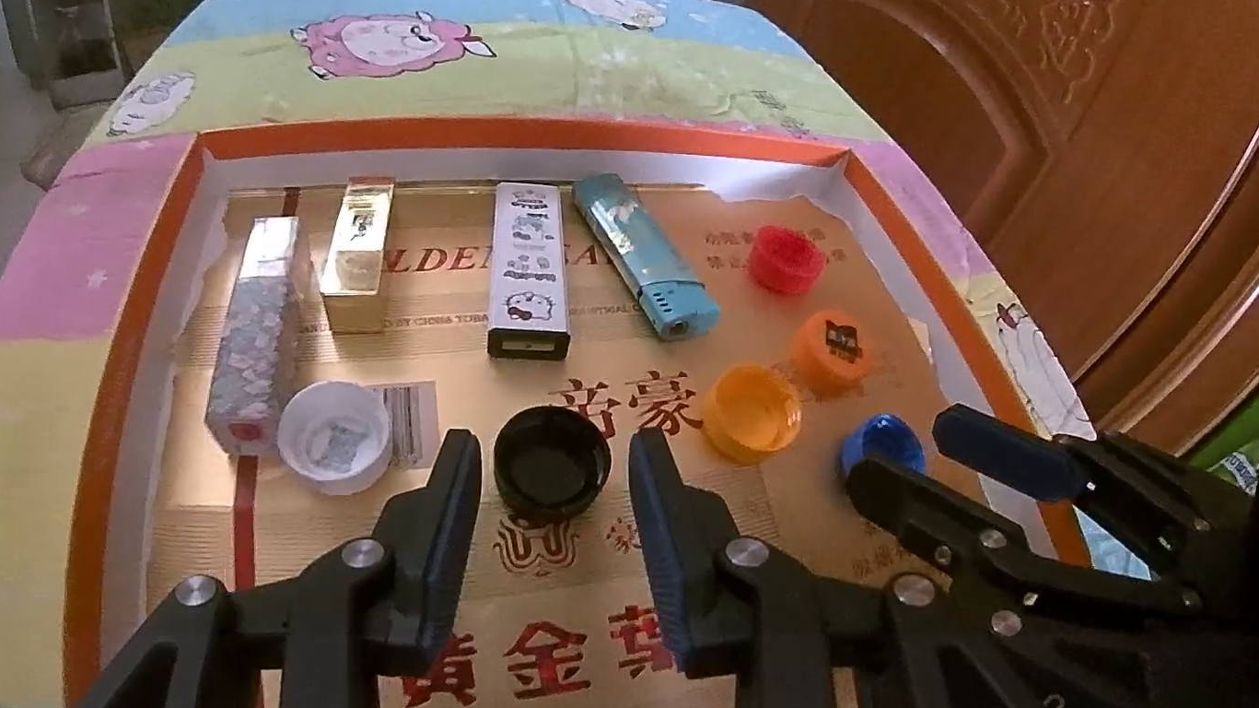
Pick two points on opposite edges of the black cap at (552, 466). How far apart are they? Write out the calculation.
Actual span ≈ 3.1 cm
Opposite edges: (552, 406), (552, 524)
Span in the image = 524 - 406 = 118 px
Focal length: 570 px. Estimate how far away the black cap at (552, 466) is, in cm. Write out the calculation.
Distance from the camera = focal length · actual span / span in the image = 570 · 3.1 / 118 = 15.0 cm
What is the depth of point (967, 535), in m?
0.100
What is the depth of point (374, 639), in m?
0.065
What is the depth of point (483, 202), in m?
0.223
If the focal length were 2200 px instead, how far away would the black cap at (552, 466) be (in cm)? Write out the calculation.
Distance from the camera = focal length · actual span / span in the image = 2200 · 3.1 / 118 = 57.8 cm
